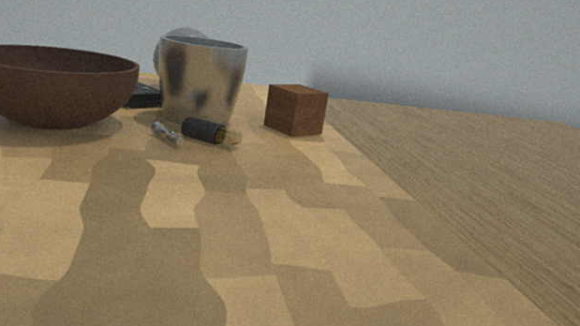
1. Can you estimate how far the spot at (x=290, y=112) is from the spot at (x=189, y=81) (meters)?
0.086 m
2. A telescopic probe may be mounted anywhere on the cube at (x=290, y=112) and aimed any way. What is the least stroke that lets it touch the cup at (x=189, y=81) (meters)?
0.024 m
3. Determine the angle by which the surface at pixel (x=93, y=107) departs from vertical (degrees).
31 deg
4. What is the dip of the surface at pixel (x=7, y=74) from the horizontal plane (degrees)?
88 deg
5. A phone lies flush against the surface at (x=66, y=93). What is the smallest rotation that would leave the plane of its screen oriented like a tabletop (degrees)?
78 deg
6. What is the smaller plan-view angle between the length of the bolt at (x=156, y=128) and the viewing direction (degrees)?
44 deg
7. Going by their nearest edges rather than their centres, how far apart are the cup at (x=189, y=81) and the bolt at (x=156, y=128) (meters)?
0.032 m
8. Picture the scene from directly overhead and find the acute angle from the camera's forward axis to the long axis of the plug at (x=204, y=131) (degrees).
68 deg
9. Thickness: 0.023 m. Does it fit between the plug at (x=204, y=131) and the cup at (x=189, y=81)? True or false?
false
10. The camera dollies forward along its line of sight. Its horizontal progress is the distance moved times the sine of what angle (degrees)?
73 deg
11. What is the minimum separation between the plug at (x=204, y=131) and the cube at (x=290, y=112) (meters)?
0.064 m
